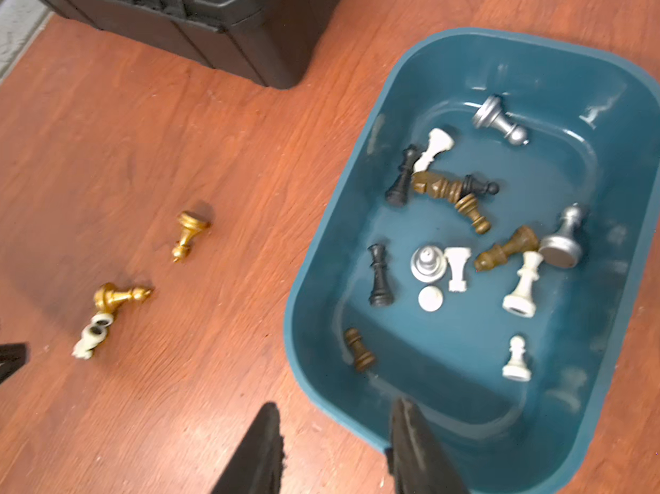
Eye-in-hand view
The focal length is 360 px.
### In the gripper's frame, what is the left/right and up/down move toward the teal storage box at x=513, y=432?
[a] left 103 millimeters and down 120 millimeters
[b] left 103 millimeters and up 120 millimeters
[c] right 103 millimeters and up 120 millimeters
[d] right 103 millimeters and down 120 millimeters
d

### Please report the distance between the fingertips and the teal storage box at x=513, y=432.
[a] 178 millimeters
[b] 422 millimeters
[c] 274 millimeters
a

